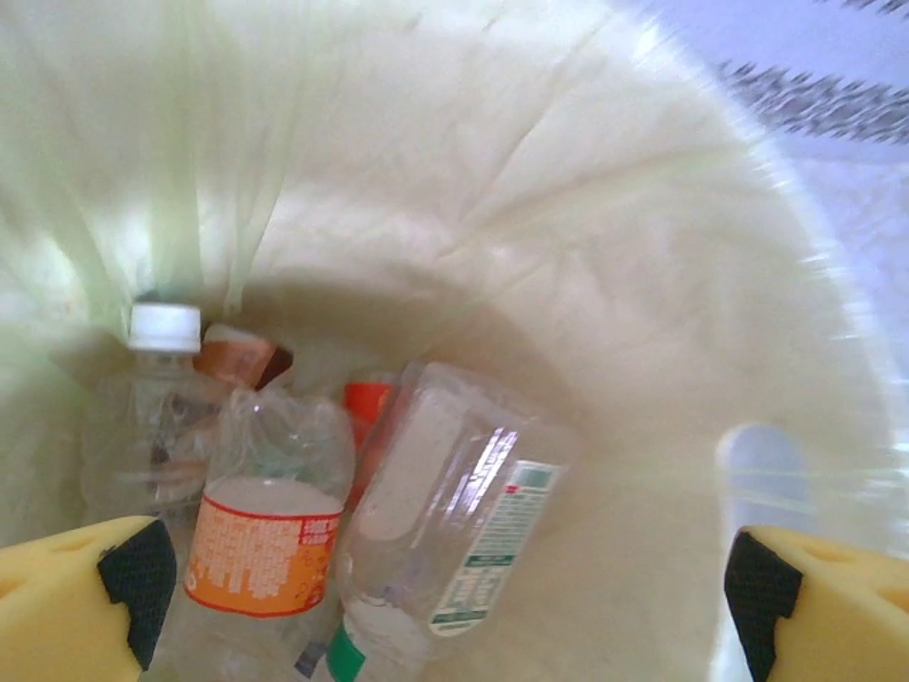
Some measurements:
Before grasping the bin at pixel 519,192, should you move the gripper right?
yes

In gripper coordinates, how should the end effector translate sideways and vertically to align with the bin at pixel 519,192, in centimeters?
right by 2.3 centimeters / up by 3.5 centimeters

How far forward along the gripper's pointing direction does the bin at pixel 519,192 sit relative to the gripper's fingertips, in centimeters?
12.4 centimeters

